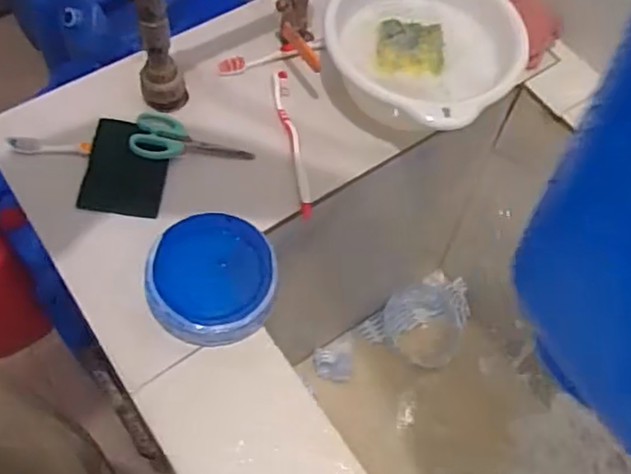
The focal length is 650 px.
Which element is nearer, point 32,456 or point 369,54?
point 32,456

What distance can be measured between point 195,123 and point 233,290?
20.5 centimetres

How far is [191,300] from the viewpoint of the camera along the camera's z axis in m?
0.561

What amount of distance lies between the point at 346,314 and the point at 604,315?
67.8 centimetres

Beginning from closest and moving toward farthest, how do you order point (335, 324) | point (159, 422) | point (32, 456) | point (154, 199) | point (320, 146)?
point (32, 456)
point (159, 422)
point (154, 199)
point (320, 146)
point (335, 324)

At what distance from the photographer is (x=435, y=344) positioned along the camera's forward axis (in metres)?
1.010

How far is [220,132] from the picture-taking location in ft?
2.193

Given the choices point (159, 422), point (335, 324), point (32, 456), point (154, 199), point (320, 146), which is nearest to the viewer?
point (32, 456)

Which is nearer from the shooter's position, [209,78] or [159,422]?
[159,422]

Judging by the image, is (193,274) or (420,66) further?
(420,66)

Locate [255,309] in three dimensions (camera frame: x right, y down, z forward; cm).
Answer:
(-5.3, 6.3, 56.6)

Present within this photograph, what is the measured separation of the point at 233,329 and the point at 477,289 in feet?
1.919

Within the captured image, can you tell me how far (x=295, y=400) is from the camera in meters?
0.556

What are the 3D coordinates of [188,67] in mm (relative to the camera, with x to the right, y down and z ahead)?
(-139, -186, 704)

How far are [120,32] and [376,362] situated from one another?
0.925 m

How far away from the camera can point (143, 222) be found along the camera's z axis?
0.620 metres

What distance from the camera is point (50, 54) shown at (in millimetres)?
1519

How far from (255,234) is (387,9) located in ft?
1.058

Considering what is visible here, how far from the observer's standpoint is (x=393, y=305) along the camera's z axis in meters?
1.062

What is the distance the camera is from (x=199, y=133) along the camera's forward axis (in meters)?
0.667

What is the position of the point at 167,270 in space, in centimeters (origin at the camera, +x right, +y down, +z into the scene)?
(-13.1, 3.0, 56.9)

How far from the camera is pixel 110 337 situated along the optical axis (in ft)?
1.920

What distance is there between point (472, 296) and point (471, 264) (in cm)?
5.0
